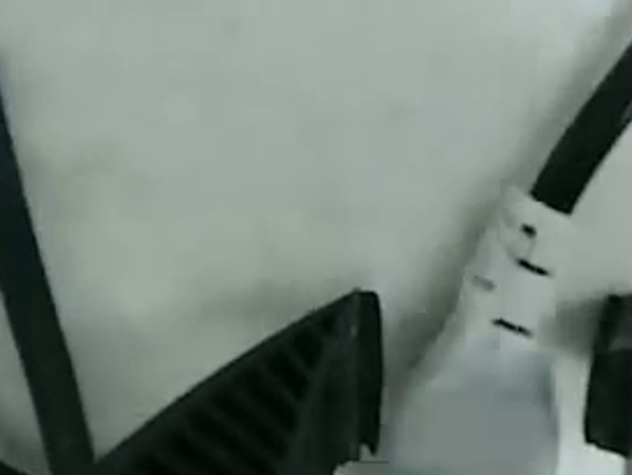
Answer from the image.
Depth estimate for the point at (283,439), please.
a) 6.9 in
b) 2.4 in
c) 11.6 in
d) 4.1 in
d
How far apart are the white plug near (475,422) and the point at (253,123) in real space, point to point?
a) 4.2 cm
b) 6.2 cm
a
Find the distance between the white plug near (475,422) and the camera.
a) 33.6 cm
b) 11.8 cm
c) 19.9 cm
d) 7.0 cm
b
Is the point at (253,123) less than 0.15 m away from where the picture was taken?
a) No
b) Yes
b
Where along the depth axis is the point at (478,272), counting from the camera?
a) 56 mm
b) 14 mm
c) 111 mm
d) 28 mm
c
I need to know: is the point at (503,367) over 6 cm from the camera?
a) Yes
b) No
a
